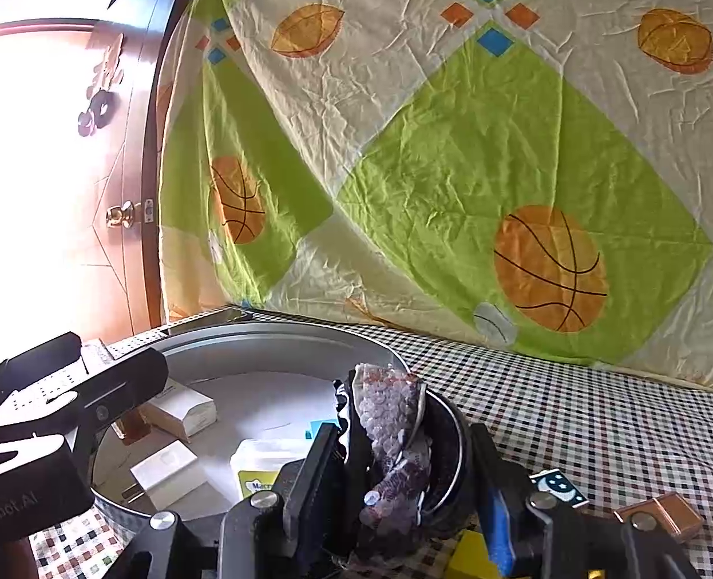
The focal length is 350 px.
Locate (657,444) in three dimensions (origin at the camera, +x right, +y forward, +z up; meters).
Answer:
(0.291, 0.222, -0.141)

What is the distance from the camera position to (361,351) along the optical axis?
0.322 meters

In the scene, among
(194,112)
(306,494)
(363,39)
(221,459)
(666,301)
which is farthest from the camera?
(194,112)

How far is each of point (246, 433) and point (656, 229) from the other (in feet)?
1.639

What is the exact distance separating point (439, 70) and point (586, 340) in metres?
0.412

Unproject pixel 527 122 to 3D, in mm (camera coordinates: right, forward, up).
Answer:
(201, 365, 216)

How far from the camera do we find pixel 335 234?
0.540m

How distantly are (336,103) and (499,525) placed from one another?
53.4 centimetres

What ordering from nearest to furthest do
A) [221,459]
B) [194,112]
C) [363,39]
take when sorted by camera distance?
[221,459], [363,39], [194,112]

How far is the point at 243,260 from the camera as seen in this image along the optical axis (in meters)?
0.595

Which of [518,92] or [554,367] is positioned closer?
[518,92]

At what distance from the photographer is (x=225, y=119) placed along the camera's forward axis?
0.572 metres

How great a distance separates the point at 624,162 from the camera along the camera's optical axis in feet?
1.036

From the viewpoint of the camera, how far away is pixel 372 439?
0.322 ft

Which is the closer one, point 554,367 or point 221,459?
point 221,459

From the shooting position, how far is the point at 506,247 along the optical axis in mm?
409

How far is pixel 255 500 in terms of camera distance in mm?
69

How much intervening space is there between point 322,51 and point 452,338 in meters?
0.499

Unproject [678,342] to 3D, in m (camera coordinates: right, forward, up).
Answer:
(0.420, 0.314, -0.052)

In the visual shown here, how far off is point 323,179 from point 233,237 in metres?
0.194

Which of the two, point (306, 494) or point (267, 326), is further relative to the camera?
point (267, 326)

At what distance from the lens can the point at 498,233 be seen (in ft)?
1.348

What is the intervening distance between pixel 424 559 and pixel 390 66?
54.7cm
